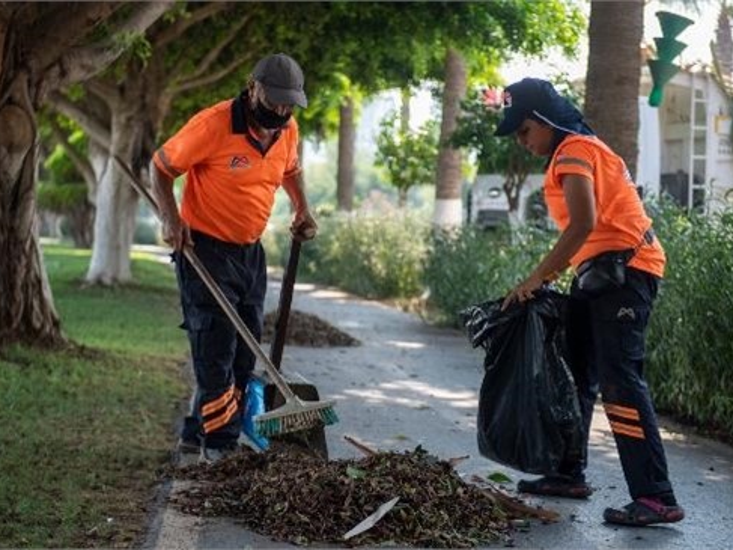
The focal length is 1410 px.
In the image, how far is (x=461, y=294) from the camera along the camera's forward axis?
16.2 meters

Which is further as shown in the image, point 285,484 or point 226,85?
point 226,85

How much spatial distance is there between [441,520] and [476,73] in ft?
54.6

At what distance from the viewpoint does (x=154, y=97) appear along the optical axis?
1991 cm

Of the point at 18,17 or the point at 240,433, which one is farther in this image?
the point at 18,17

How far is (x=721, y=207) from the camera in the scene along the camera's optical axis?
9.15 m

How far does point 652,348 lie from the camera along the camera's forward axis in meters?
9.62

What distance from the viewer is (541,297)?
20.2ft

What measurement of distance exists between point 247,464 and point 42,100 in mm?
5949

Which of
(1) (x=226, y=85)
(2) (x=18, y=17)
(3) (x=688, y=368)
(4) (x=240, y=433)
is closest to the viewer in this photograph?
(4) (x=240, y=433)

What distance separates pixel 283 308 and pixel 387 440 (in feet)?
4.29

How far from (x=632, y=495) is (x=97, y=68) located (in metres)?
6.85

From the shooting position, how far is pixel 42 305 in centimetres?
1161

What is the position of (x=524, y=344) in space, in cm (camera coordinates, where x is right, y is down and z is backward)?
(68, 30, -608)

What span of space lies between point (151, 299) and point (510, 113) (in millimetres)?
14606

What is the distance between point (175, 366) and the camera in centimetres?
1220

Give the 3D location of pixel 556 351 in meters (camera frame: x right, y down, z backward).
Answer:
(0.83, 0.34, -6.18)

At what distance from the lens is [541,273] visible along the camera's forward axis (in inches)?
237

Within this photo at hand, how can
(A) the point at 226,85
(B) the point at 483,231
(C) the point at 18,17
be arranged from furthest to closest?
1. (A) the point at 226,85
2. (B) the point at 483,231
3. (C) the point at 18,17

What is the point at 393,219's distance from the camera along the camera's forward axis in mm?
24482

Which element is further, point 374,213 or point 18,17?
point 374,213

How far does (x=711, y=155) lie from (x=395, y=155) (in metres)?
9.88

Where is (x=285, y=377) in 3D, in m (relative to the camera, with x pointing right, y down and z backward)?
(-0.41, 0.51, -7.09)
